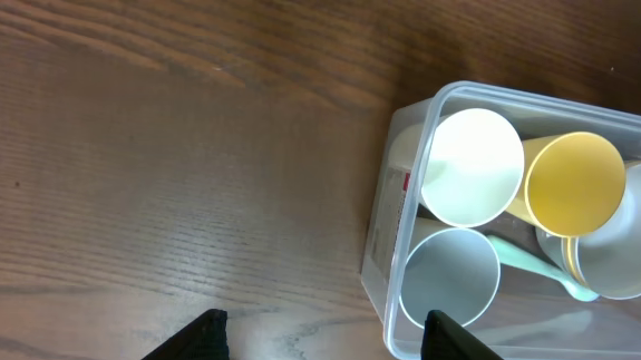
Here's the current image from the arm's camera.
what's the side-to-side gap from the fingers to the white cup @ <452, 276>
I need it in metres. Answer in JSON. Count right as positive. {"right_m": 0.105}
how much further forward from fingertips to the yellow cup @ <570, 194>
I need it in metres. Answer in JSON. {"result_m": 0.177}
What lateral correction lines the TCP up with the yellow cup @ <570, 194>, in metres? Answer in JSON. Count right as positive. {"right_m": 0.191}
